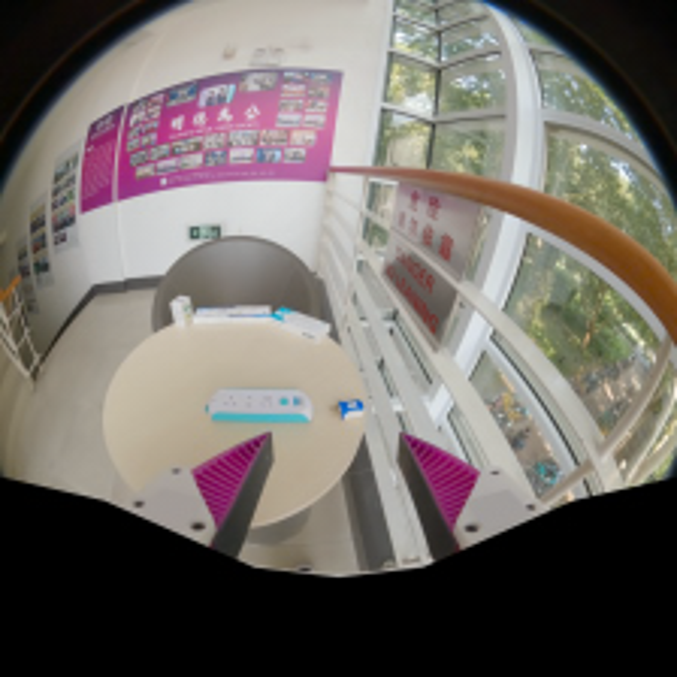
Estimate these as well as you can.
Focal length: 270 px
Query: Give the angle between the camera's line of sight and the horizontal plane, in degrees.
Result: 36 deg
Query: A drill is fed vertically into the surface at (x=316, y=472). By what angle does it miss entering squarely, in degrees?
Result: 0 deg
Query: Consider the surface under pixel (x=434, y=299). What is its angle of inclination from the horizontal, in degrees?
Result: 89 deg
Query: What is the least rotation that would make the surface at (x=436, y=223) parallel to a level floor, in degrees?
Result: 90 deg
